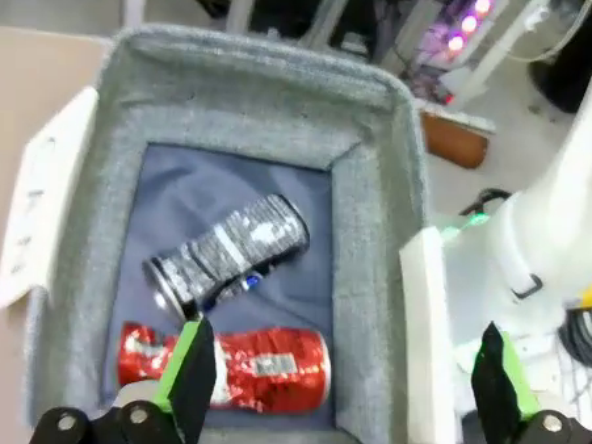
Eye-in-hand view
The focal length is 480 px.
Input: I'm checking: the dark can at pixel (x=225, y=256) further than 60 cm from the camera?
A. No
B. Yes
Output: A. No
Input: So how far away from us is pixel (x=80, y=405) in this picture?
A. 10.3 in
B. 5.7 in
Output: A. 10.3 in
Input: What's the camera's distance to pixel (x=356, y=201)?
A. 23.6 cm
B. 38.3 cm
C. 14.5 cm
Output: B. 38.3 cm
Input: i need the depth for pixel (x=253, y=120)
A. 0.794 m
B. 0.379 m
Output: B. 0.379 m
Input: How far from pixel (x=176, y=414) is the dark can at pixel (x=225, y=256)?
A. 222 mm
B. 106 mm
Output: A. 222 mm
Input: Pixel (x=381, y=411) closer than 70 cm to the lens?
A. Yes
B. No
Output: A. Yes
